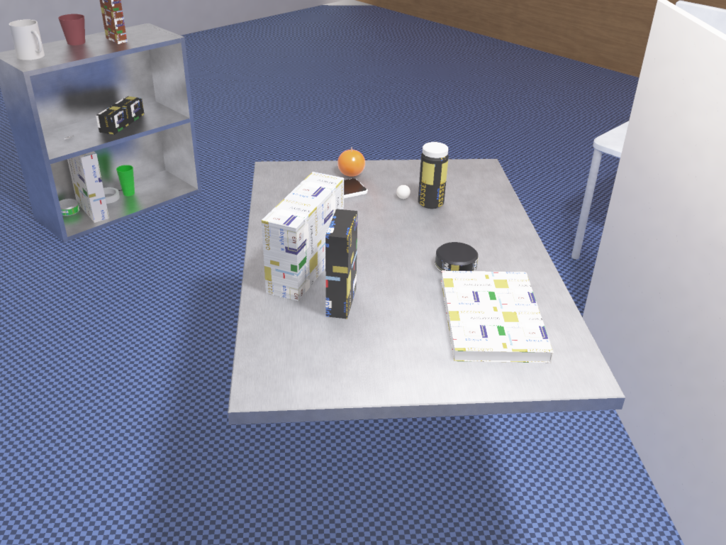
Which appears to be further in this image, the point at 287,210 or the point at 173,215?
the point at 173,215

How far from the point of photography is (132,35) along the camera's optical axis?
2711 millimetres

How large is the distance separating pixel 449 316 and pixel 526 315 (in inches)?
5.48

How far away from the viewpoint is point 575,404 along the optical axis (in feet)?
3.860

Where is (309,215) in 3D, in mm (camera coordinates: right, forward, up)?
(-97, 1327, 104)

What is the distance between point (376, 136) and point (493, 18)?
195.3 centimetres

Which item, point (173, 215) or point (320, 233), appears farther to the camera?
point (173, 215)

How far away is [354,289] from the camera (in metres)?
1.389

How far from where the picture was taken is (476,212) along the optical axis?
167.6 centimetres

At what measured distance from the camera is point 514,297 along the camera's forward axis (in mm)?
1357

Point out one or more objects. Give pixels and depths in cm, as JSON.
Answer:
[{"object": "can", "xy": [456, 257], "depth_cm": 144.6}, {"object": "ball", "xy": [403, 191], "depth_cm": 170.2}]

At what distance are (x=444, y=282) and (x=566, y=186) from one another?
6.423 ft

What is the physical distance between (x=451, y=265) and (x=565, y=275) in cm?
127.6

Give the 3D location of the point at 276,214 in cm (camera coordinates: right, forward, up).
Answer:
(-15.7, 132.0, 10.5)

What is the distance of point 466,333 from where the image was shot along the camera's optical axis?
126.4 centimetres

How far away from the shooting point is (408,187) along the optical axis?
171.0 centimetres

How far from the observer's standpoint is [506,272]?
1427 mm

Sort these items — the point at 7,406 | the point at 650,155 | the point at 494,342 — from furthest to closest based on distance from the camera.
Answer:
the point at 7,406
the point at 650,155
the point at 494,342
